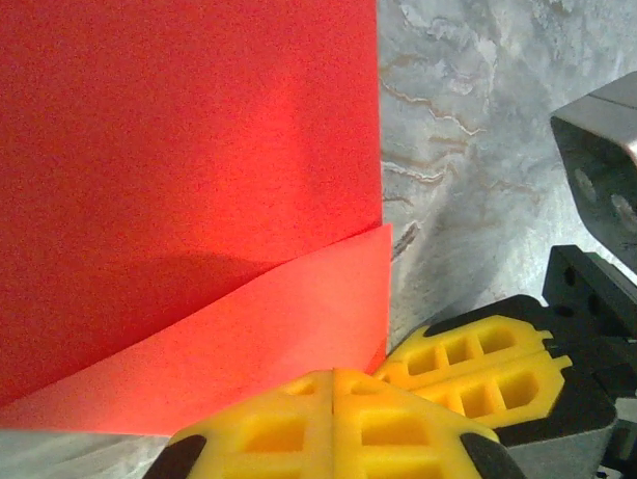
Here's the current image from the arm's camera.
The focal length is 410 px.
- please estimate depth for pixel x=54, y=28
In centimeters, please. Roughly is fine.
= 6
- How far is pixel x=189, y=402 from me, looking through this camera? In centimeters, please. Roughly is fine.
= 9
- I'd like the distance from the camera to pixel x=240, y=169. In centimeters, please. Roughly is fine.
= 9
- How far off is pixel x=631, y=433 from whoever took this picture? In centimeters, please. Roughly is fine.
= 10
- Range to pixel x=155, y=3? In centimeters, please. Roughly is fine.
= 7
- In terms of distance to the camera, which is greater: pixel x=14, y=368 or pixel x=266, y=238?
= pixel x=266, y=238
